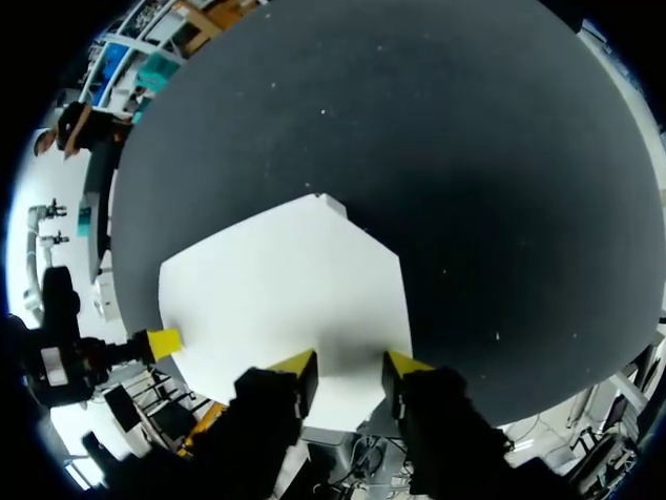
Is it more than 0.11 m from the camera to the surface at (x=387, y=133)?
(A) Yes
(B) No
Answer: A
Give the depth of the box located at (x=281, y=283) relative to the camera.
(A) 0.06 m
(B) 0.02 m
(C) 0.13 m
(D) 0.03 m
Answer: C
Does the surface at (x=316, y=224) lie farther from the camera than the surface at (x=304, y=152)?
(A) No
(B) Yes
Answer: A
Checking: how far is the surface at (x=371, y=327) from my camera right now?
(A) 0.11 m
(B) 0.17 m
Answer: A
